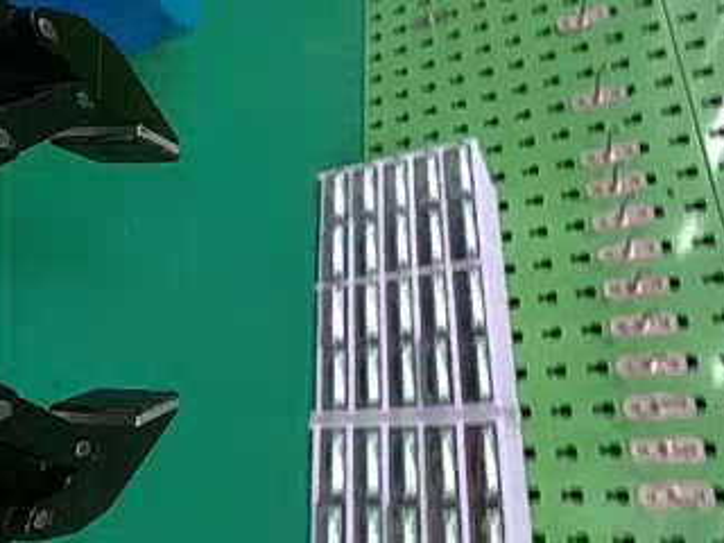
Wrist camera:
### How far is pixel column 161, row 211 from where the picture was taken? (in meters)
0.413 meters

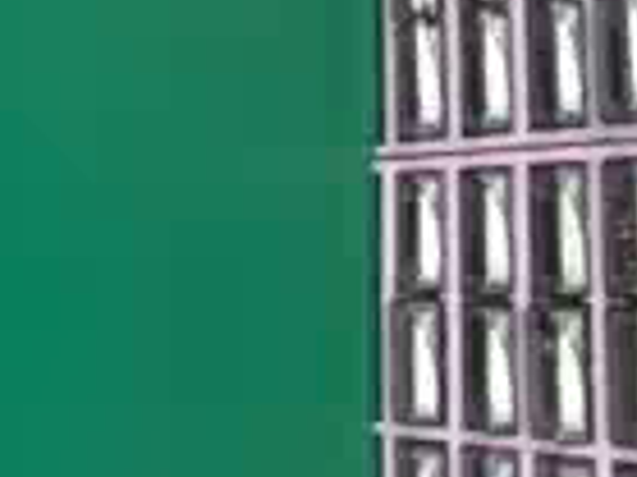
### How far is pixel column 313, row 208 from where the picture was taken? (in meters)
0.577 meters

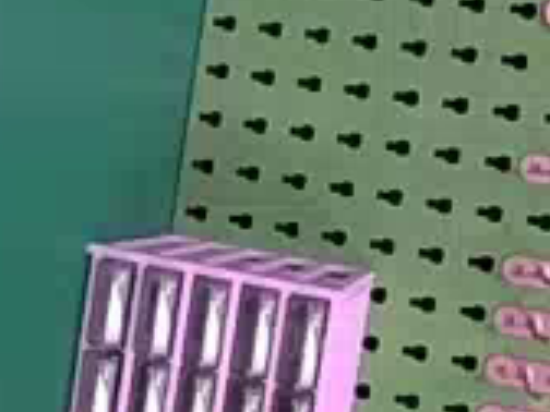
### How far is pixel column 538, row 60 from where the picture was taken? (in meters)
0.650 meters

